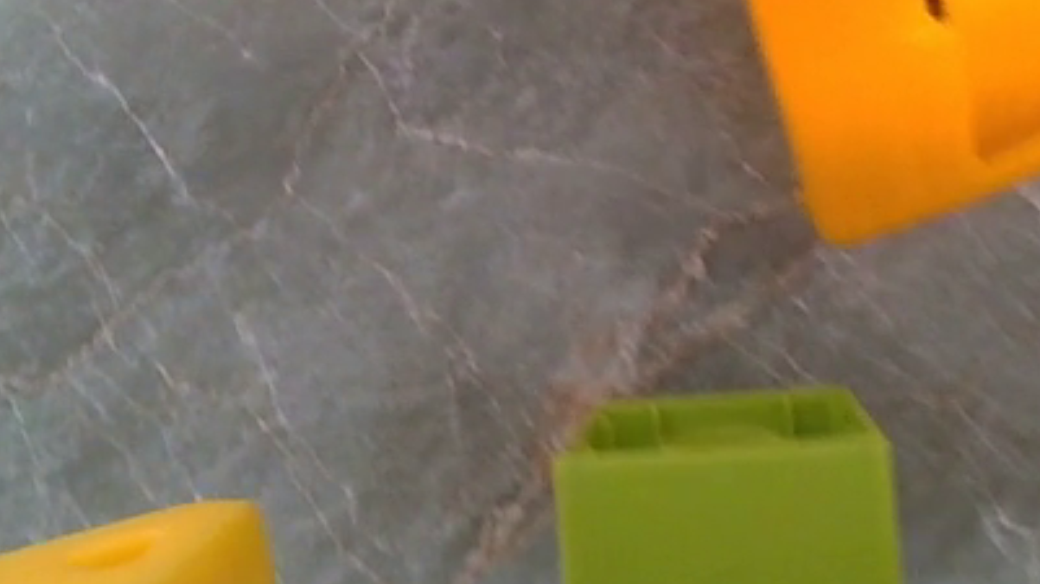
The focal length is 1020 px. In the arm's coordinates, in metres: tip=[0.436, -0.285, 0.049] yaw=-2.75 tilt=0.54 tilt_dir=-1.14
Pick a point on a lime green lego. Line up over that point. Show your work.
Lime green lego: at (727, 530)
Going straight down, the gripper lands at: (669, 547)
Error right in the picture: about 0.006 m
Error up in the picture: about 0.001 m
Picture right, in the arm's axes = (cos(yaw), sin(yaw)) = (cos(-2.75), sin(-2.75)) = (-0.924, -0.382)
Picture up, in the arm's axes = (-sin(yaw), cos(yaw)) = (0.382, -0.924)
Move = error right * picture right + error up * picture up = 0.006 * (-0.924, -0.382) + 0.001 * (0.382, -0.924) = (-0.005, -0.003) m
Goal = tip + move = (0.436, -0.285) + (-0.005, -0.003) = (0.431, -0.288) m
Length of the move = sqrt((-0.005)^2 + (-0.003)^2) = 0.006 m
Lined up before moving (within 0.02 m)? 0.006 < 0.02, so yes
